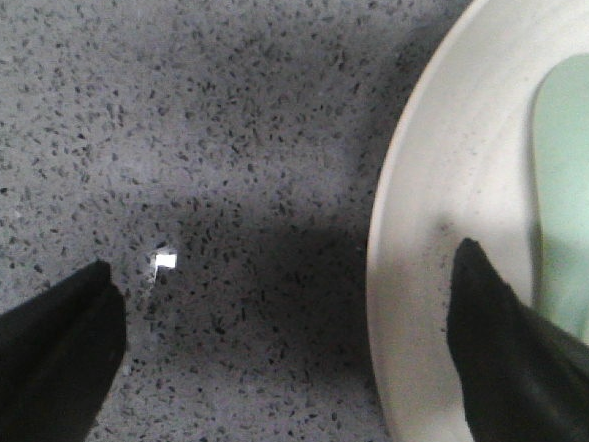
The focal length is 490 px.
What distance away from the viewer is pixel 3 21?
159mm

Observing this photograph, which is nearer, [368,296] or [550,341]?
[550,341]

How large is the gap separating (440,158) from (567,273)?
0.049 meters

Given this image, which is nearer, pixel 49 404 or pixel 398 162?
pixel 49 404

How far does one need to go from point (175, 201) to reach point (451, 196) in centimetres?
8.7

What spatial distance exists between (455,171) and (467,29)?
0.042m

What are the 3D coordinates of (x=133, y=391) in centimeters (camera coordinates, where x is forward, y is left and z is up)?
(16.2, 5.1, -5.4)

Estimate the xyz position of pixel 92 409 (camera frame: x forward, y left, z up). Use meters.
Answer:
(0.090, 0.036, -0.033)

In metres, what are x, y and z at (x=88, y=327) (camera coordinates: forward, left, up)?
(0.086, 0.035, -0.018)

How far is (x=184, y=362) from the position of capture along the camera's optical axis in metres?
0.161

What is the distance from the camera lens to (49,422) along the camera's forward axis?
7.6 cm

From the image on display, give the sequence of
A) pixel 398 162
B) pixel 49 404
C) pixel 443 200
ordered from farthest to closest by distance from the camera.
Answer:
pixel 443 200, pixel 398 162, pixel 49 404

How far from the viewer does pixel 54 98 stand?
159mm

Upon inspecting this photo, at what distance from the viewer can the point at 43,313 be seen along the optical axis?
77mm

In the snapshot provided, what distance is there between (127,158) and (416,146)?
3.58 inches

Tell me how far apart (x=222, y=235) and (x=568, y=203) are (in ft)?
0.338

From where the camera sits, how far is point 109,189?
0.159 metres

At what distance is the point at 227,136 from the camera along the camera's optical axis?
15.7 cm

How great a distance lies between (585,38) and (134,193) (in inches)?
5.78

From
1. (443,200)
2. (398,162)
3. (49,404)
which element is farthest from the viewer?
(443,200)

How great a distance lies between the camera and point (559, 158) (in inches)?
5.51

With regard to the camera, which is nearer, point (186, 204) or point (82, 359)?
point (82, 359)

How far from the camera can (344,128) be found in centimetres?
15.6
